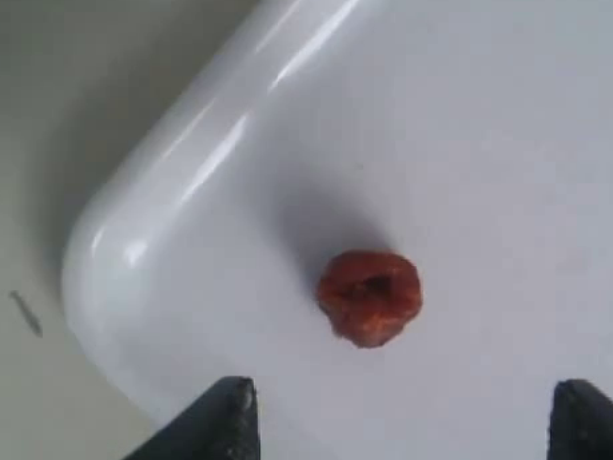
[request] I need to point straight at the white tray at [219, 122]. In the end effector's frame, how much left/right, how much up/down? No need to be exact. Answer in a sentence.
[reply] It's 5 centimetres to the left and 4 centimetres up.
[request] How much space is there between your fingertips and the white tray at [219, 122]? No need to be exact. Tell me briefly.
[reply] roughly 9 centimetres
